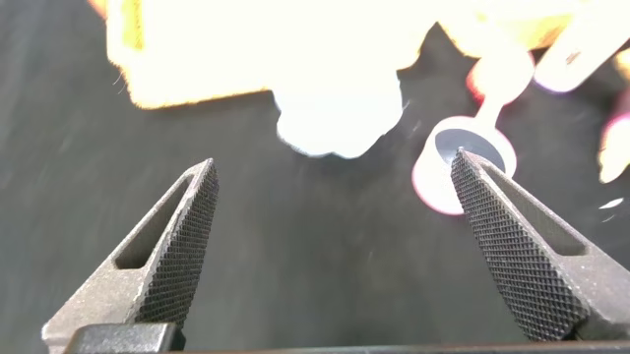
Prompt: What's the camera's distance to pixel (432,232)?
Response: 33.2 centimetres.

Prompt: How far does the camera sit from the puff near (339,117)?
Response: 30.6 centimetres.

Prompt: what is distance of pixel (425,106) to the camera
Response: 42.4 centimetres.

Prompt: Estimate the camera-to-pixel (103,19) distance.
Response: 45.7 centimetres.

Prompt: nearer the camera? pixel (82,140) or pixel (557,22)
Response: Pixel (82,140).

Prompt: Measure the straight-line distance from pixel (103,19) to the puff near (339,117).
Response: 39.9 centimetres.

